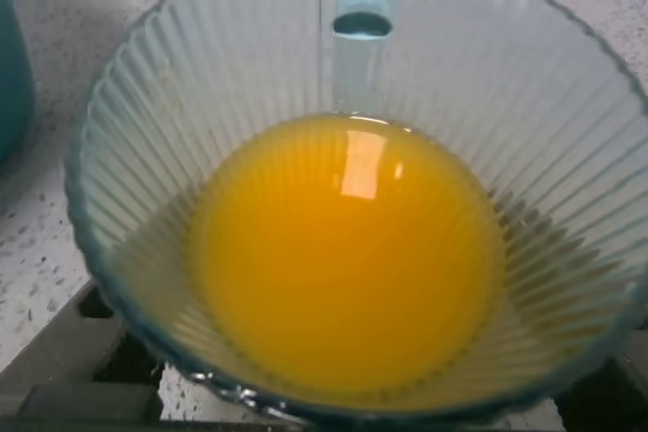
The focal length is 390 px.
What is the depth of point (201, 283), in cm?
10.9
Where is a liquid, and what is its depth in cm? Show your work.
Pixel: (348, 252)
Edges: (242, 150), (454, 361)
Size in the image = √((454 − 242)² + (361 − 150)²) = 299 px
Actual size ≈ 9.1 cm
Distance = focal length × actual size / size in the image = 390 × 9.1 / 299 = 11.9 cm
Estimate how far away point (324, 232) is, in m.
0.119
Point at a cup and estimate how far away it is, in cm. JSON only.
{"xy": [366, 204], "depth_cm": 12.4}
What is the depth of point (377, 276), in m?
0.114
